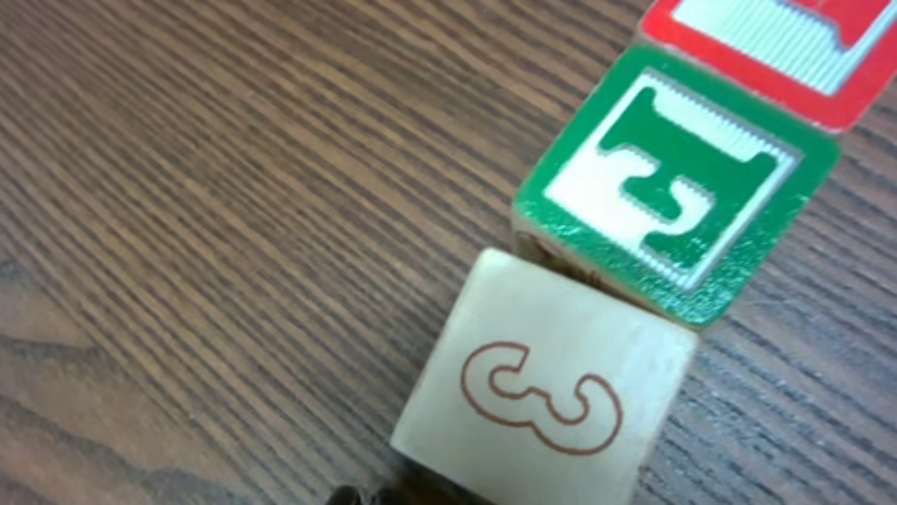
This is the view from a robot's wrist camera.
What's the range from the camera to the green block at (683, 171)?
I'd estimate 3.1 in.
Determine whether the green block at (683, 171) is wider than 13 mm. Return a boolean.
True
